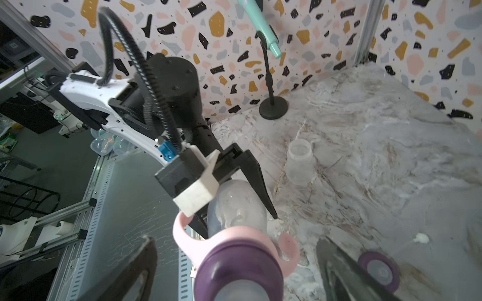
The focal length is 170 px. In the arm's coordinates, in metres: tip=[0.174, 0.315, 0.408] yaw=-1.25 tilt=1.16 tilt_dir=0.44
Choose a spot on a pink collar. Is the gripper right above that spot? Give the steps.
Pink collar: at (234, 234)
Where the gripper would land: (247, 254)
Offset right in the image ≈ -0.010 m
Offset up in the image ≈ 0.013 m
Image right, in the arm's axes = (cos(yaw), sin(yaw)) = (cos(-1.25), sin(-1.25)) = (0.315, -0.949)
Image up, in the arm's axes = (-sin(yaw), cos(yaw)) = (0.949, 0.315)
Move = offset right * image right + offset up * image up = -0.010 * (0.315, -0.949) + 0.013 * (0.949, 0.315) = (0.009, 0.014) m
Goal = tip + move = (0.174, 0.315) + (0.009, 0.014) = (0.183, 0.329) m
Distance to move = sqrt(0.009^2 + 0.014^2) = 0.017 m
Lined up (within 0.02 m)? 0.017 < 0.02, so yes
